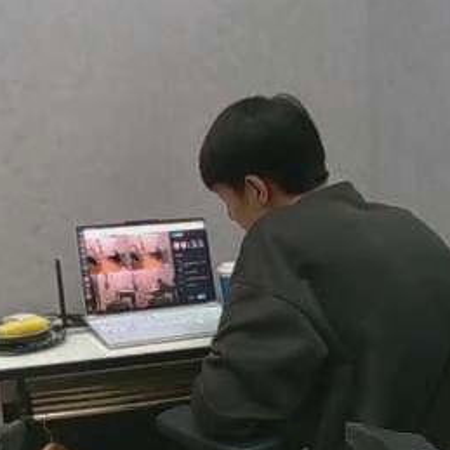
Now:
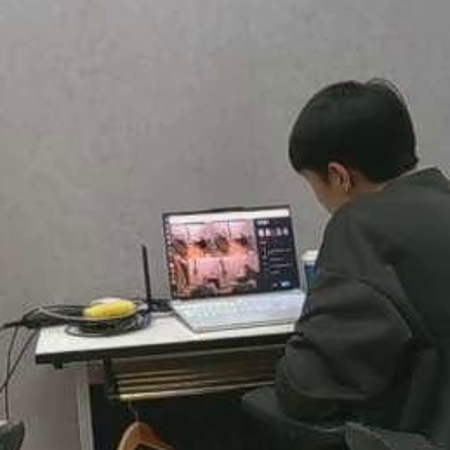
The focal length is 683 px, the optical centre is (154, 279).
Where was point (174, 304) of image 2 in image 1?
[89, 320]
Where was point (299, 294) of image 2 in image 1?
[215, 307]
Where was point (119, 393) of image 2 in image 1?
[33, 413]
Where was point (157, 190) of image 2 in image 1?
[70, 202]
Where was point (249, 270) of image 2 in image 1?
[163, 283]
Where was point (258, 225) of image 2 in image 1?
[173, 237]
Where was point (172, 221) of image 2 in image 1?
[86, 234]
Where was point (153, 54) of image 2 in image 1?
[65, 64]
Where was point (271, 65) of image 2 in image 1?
[185, 77]
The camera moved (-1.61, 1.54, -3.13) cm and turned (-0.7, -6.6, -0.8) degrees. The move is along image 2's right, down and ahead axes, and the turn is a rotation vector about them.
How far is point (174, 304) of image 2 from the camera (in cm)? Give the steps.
Same point in image 1: (89, 320)
Lens distortion: small
Without the rotation = (89, 320) rotated by (0.7, 6.6, 0.8) degrees = (167, 311)
Shift in x = 167 - 174 = -7 px, too small to triangulate
Depth ≈ 170.7 cm
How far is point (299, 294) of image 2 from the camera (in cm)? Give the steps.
Same point in image 1: (215, 307)
Lens distortion: small
Without the rotation = (215, 307) rotated by (0.7, 6.6, 0.8) degrees = (295, 300)
Shift in y = 300 - 294 = 6 px, too small to triangulate
Depth ≈ 175.5 cm
